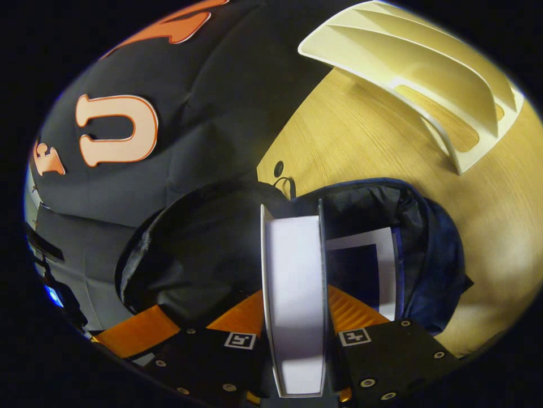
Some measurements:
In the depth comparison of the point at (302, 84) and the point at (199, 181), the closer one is the point at (302, 84).
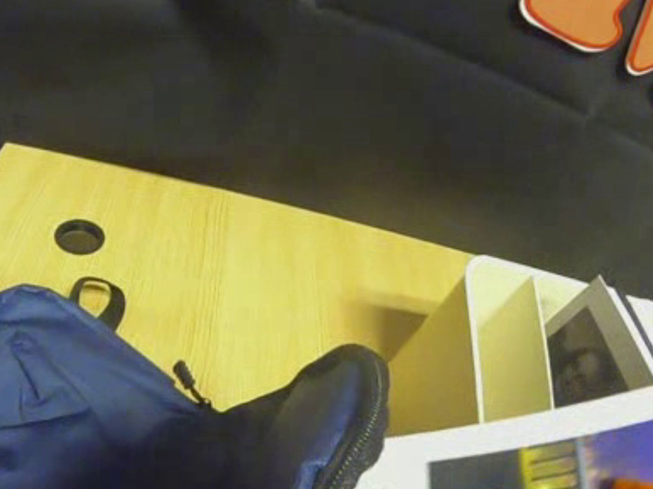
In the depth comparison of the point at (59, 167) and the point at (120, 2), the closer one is the point at (120, 2).
